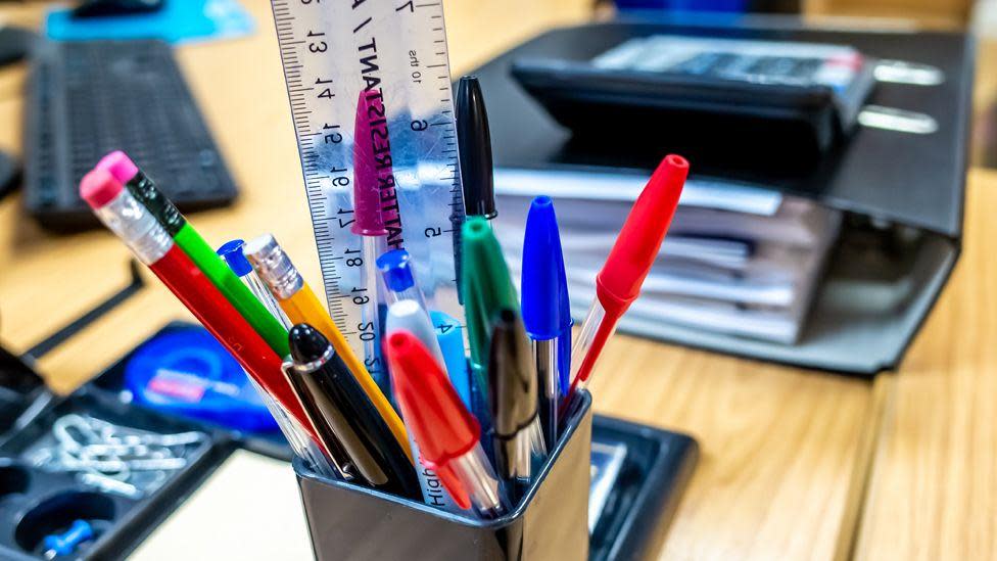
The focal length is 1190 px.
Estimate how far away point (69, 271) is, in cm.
59.5
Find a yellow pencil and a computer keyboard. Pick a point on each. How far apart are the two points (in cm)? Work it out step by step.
Yellow pencil: pixel (319, 320), depth ~ 29.8 cm
Computer keyboard: pixel (114, 120), depth ~ 75.2 cm
Difference across the image ~ 22.6 cm
Depth difference = 75.2 - 29.8 = 45.4 cm
Total distance = sqrt(difference across the image**2 + depth difference**2) = sqrt(22.6**2 + 45.4**2) = 50.7 cm
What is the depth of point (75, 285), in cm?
57.9
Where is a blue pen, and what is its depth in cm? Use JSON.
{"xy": [543, 305], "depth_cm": 29.7}
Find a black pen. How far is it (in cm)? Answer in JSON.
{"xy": [471, 166], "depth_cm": 31.0}
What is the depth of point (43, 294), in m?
0.573
